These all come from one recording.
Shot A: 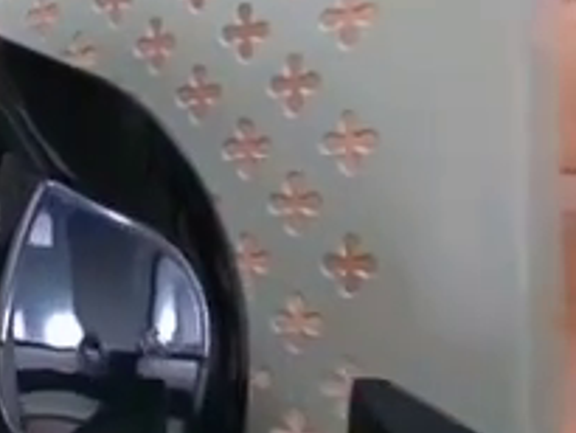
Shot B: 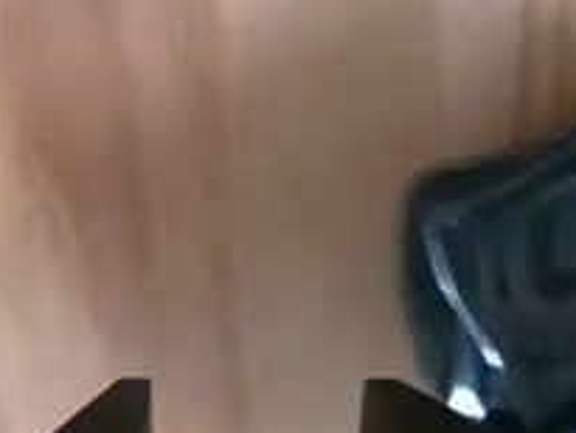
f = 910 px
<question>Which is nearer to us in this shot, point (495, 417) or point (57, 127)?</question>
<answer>point (57, 127)</answer>
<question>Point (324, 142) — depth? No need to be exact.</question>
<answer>0.15 meters</answer>
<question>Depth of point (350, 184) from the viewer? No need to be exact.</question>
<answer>0.15 meters</answer>
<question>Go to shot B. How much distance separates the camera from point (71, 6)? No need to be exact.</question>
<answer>0.14 meters</answer>
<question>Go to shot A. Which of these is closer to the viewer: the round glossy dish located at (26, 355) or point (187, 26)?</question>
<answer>the round glossy dish located at (26, 355)</answer>
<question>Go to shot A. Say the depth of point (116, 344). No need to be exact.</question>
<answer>0.10 meters</answer>
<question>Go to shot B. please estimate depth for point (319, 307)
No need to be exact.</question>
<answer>0.16 meters</answer>
